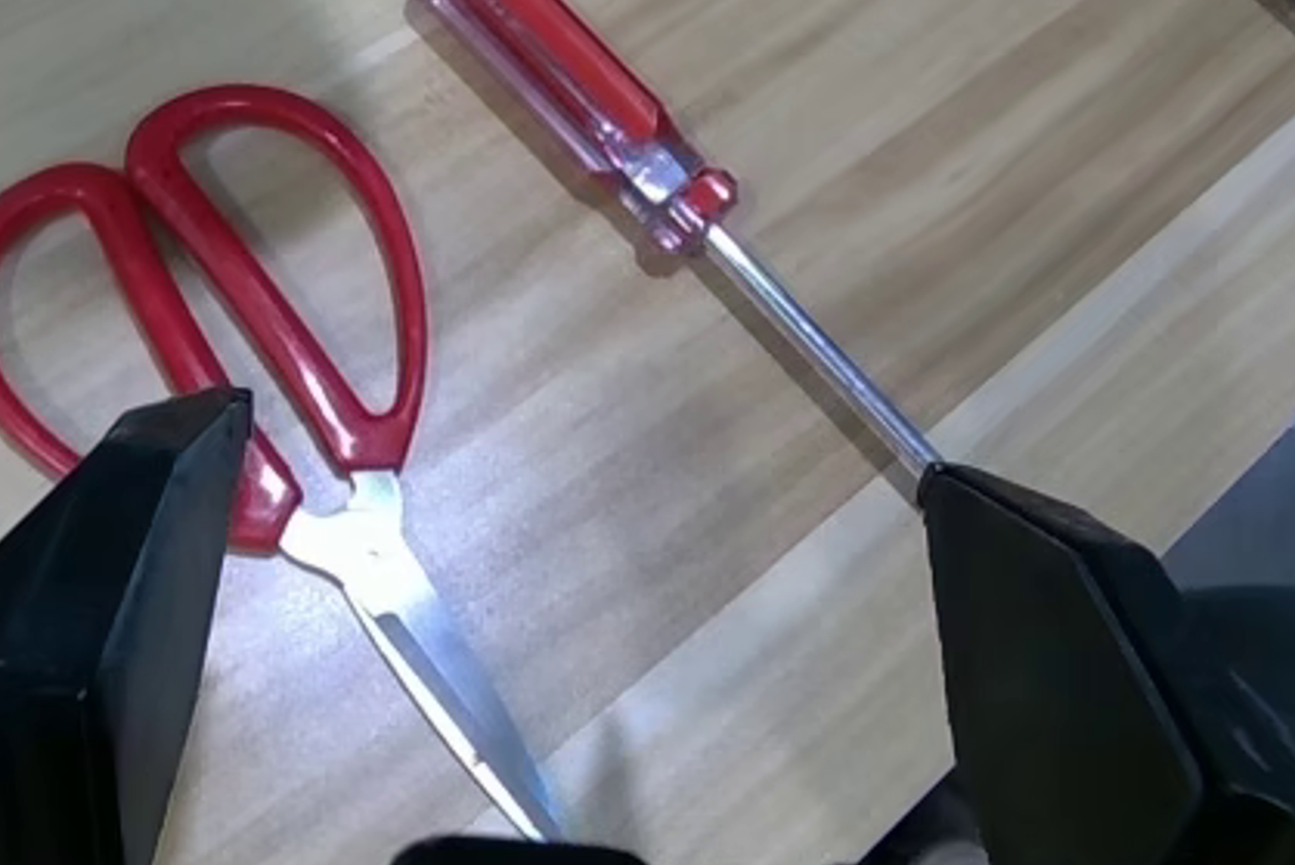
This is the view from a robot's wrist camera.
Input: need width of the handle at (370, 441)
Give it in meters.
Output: 0.040 m
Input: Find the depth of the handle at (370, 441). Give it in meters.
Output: 0.231 m
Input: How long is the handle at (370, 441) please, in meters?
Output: 0.079 m
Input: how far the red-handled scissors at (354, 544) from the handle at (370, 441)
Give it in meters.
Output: 0.020 m
